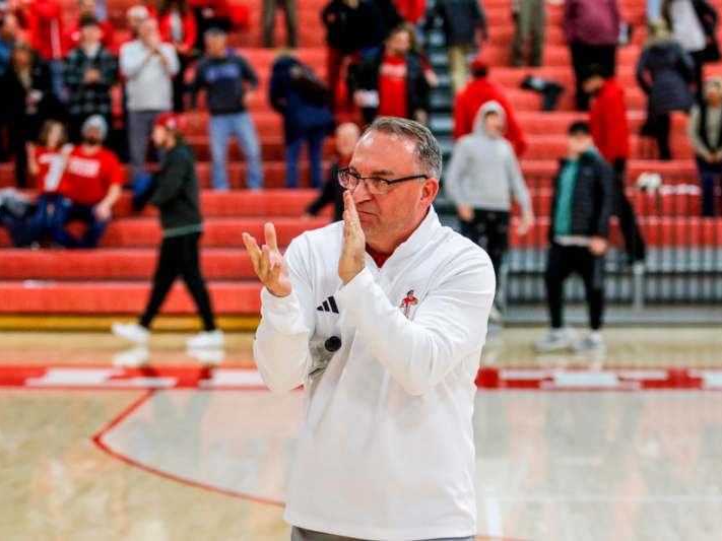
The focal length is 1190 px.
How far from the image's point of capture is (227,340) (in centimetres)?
1017

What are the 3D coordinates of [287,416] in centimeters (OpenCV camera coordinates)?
(-44, 87, 708)

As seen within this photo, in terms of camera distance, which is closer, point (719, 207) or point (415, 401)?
point (415, 401)

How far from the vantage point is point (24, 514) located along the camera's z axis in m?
5.06

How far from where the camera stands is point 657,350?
9621mm

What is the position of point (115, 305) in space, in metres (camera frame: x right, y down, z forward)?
(-2.26, 0.32, 10.91)

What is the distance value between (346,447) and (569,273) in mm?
7020

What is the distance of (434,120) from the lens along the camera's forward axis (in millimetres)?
13637

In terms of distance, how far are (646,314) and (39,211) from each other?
232 inches

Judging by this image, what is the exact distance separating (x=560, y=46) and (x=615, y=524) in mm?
11370

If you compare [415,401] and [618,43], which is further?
[618,43]

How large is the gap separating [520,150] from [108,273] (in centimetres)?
412

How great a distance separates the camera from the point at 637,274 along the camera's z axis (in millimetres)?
10895

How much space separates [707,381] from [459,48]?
6.01m

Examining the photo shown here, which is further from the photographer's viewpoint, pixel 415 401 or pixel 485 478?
pixel 485 478

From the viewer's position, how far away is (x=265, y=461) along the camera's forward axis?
5.99 meters

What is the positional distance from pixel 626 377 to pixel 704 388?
22.8 inches

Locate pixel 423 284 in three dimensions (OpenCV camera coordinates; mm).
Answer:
(142, 32, 2678)

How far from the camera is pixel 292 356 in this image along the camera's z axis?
2533 mm

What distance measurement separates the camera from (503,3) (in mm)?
16134

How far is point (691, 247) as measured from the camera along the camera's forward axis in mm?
11515

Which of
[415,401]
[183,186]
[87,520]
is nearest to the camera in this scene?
[415,401]

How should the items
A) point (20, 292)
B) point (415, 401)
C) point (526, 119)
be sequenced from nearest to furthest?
point (415, 401) < point (20, 292) < point (526, 119)
